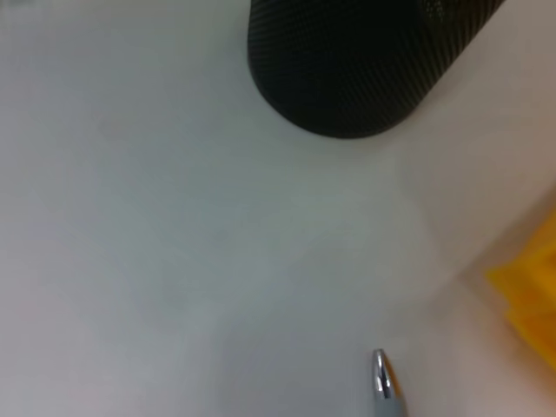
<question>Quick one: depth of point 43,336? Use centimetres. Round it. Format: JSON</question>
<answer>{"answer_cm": 18}</answer>
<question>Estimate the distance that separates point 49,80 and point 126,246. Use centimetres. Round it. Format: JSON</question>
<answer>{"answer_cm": 7}</answer>
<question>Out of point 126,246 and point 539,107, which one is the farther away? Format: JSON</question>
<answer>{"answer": "point 539,107"}</answer>
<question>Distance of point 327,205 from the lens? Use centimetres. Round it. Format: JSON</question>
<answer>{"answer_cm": 21}</answer>
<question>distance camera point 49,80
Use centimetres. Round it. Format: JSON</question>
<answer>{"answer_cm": 21}</answer>
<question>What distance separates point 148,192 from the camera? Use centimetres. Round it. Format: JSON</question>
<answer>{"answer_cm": 20}</answer>
